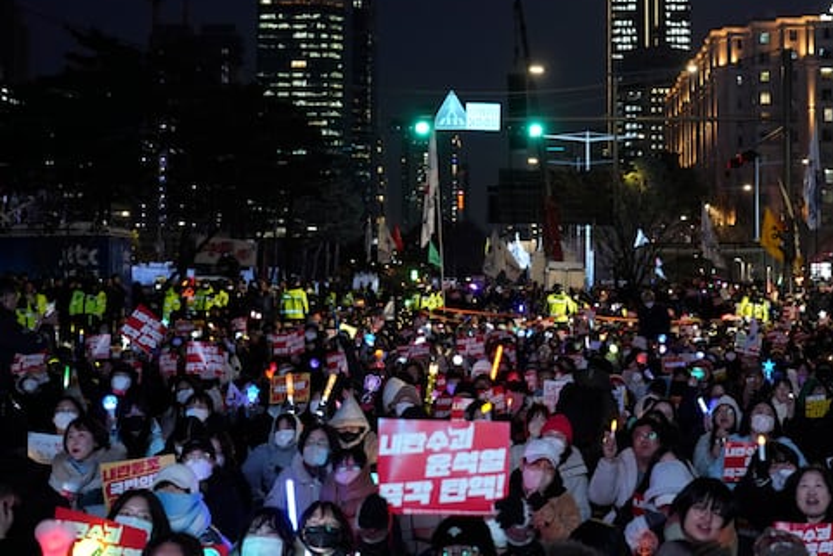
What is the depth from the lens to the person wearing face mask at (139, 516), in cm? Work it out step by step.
Opposite edges: (117, 498), (170, 531)
Physical size across the view ≈ 30.4 cm
Size in the image = √((170 − 117)² + (531 − 498)²) = 62 px
Focal length ≈ 1490 px
Distance = focal length × physical size ÷ size in the image = 1490 × 30.4 ÷ 62 = 730.6 cm
